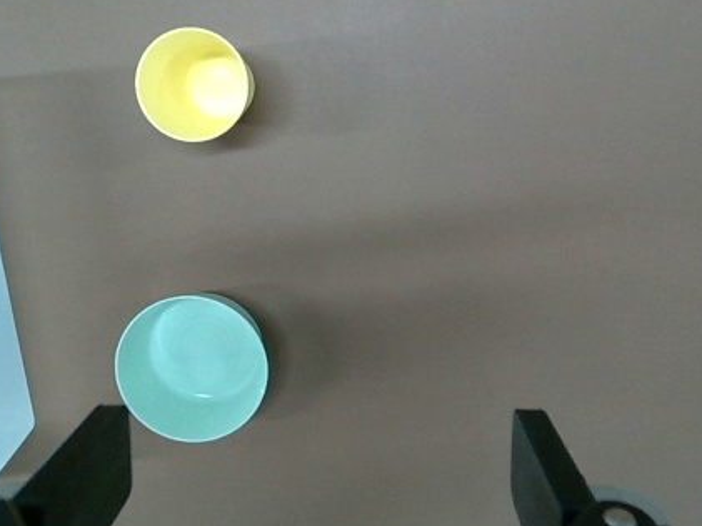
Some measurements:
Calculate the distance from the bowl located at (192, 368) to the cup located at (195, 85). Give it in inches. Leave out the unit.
9.3
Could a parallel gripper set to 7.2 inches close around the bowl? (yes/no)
Yes.
